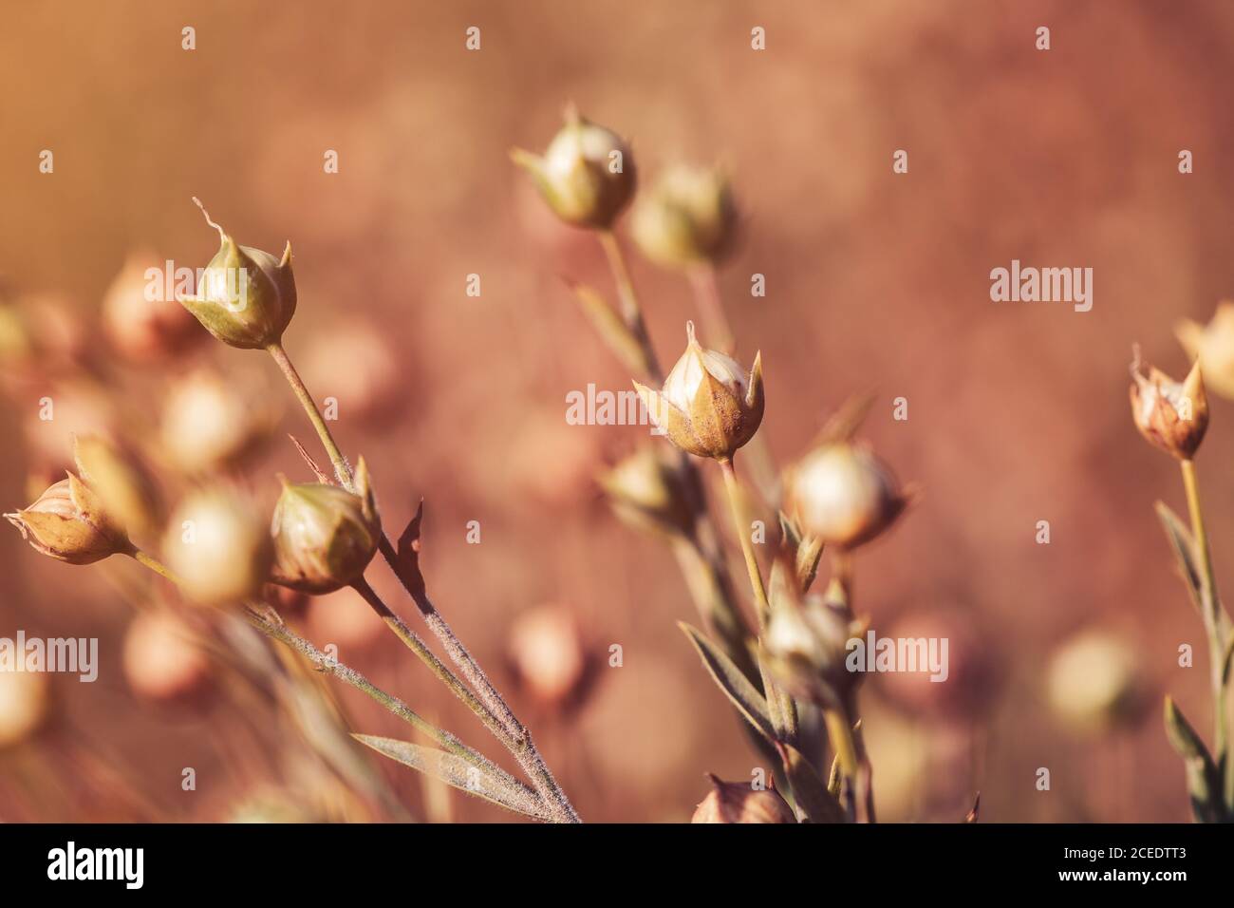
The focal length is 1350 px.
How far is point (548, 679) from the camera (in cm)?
12.8
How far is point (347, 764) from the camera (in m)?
0.113
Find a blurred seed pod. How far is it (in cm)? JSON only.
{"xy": [843, 494], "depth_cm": 8.6}
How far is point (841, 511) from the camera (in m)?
0.086
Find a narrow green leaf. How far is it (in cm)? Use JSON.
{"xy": [460, 773], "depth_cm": 9.2}
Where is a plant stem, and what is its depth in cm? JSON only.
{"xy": [440, 629], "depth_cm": 9.1}
